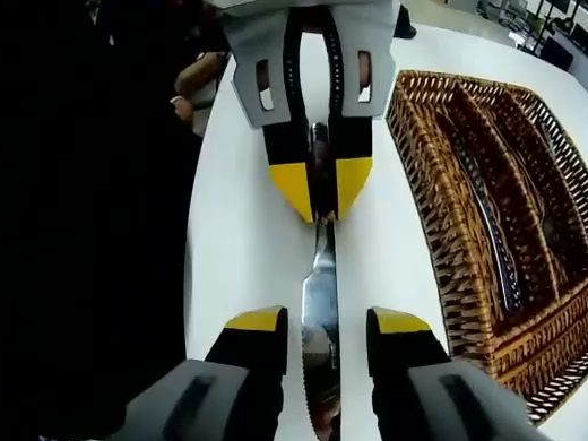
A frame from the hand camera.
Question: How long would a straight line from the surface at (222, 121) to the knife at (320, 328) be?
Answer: Approximately 24.8 cm

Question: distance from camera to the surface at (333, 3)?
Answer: Approximately 7.3 cm

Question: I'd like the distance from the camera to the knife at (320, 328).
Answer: Approximately 11.6 cm

